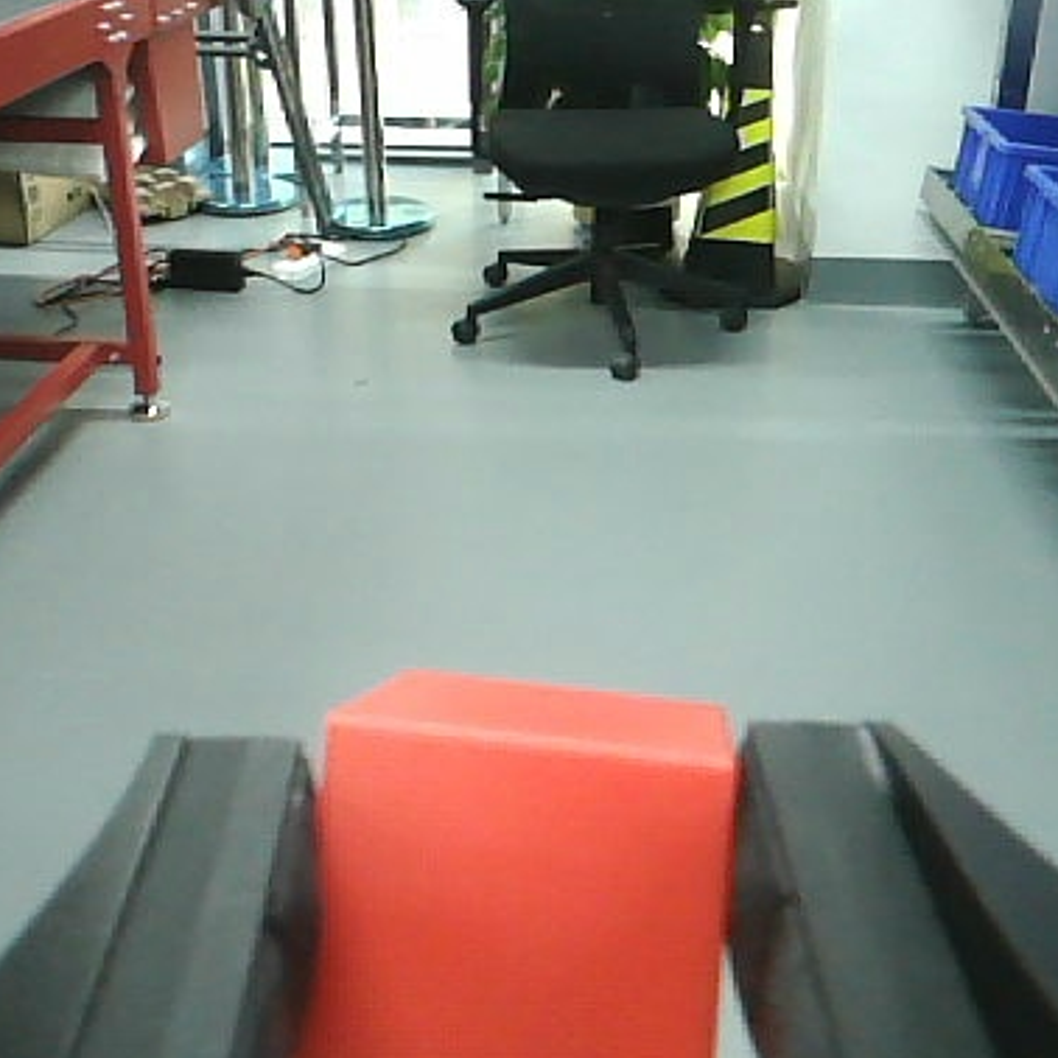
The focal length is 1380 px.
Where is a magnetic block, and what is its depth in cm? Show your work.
Pixel: (522, 838)
Edges: (326, 903), (724, 938)
Apparent size = √((724 - 326)² + (938 - 903)²) = 400 px
Real size ≈ 3.0 cm
Depth = focal length × real size / apparent size = 1380 × 3.0 / 400 = 10.3 cm
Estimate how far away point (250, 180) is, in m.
3.88
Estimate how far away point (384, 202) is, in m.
3.66
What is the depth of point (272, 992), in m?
0.09
